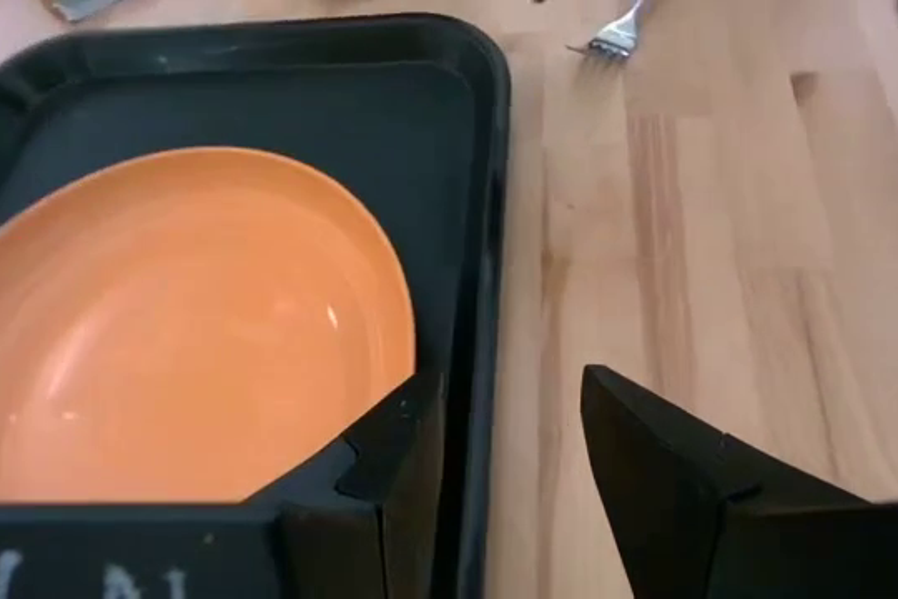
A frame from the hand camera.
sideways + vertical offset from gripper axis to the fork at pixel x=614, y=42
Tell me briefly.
You'd move 8.0 cm right and 9.4 cm up.

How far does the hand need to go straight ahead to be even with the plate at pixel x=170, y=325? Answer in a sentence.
Projected onto the approach axis, the distance from the fingertips to the plate at pixel x=170, y=325 comes to 15.3 cm.

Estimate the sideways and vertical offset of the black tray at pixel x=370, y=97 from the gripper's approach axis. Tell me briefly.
It's 7.0 cm left and 6.2 cm up.

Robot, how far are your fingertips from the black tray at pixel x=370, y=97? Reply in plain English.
Distance from the fingertips to the black tray at pixel x=370, y=97: 27.4 cm.

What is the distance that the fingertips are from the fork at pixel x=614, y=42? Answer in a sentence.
From the fingertips, the distance to the fork at pixel x=614, y=42 comes to 29.1 cm.

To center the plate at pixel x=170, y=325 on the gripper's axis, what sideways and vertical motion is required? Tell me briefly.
You'd move 15.9 cm left and 4.7 cm down.

